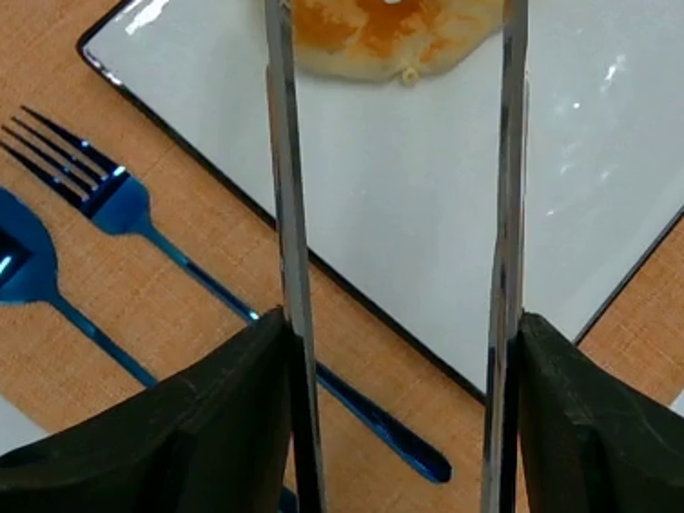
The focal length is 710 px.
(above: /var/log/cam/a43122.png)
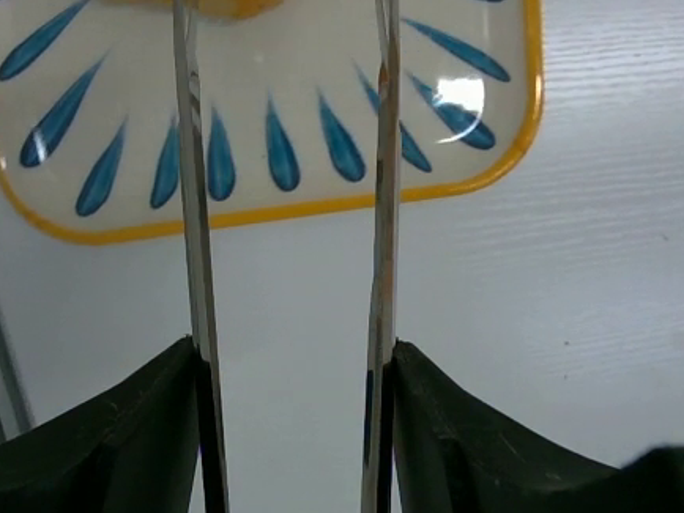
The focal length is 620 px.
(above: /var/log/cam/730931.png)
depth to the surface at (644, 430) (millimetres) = 360
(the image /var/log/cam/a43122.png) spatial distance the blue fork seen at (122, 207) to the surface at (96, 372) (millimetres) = 66
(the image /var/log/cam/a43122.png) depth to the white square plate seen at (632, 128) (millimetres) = 283
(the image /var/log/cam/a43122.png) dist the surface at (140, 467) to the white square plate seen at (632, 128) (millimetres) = 262
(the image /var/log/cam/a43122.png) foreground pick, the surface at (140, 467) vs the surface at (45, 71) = surface at (140, 467)
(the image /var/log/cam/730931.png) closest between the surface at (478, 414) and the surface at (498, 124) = surface at (478, 414)
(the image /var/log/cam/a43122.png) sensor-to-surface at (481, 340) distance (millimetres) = 282
